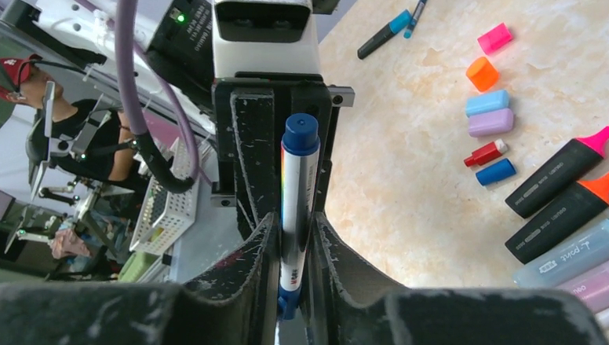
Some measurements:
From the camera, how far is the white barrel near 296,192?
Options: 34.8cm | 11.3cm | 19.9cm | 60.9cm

11.3cm

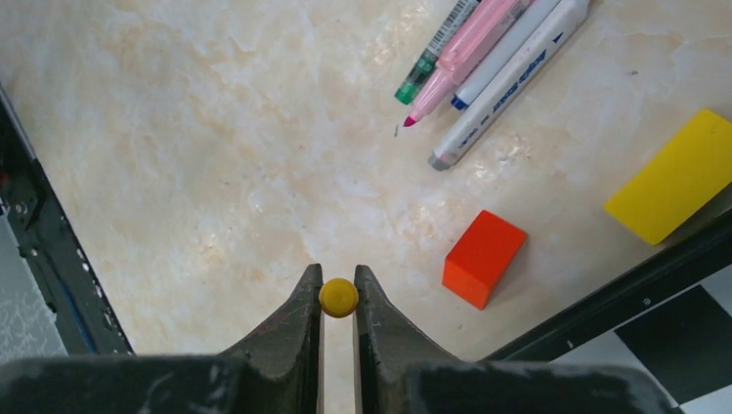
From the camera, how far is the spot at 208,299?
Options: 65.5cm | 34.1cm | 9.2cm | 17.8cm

34.1cm

